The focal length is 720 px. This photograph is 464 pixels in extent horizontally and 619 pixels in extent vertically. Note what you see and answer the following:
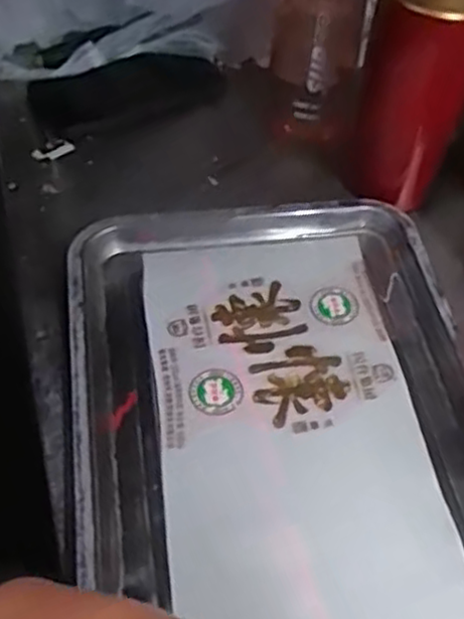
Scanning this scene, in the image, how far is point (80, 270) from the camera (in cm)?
49.9

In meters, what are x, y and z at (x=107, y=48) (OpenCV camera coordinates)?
(-0.112, -0.237, 0.675)

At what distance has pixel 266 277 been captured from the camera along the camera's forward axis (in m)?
0.53

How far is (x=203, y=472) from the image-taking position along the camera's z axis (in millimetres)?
426

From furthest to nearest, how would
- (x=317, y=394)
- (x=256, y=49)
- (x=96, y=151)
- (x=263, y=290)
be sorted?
(x=256, y=49)
(x=96, y=151)
(x=263, y=290)
(x=317, y=394)

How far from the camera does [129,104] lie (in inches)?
25.53

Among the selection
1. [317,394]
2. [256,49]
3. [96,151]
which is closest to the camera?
[317,394]

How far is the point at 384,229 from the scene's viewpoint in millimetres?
542

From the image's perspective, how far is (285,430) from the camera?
44.8cm

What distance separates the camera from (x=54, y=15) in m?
0.66

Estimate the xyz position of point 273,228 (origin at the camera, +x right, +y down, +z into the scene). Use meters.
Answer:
(0.032, -0.061, 0.547)

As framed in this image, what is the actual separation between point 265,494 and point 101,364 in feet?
0.45

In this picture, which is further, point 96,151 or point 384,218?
point 96,151

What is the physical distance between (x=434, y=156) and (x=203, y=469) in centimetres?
31.1

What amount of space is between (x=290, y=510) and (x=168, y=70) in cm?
44.1

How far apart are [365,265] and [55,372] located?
0.767ft

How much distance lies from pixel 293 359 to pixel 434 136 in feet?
0.70

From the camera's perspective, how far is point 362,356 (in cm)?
48.3

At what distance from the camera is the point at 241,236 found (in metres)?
0.54

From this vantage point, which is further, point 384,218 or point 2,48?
point 2,48

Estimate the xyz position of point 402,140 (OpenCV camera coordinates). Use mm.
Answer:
(130, -128, 545)

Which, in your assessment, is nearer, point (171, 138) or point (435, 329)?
point (435, 329)

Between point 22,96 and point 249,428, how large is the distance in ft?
1.24
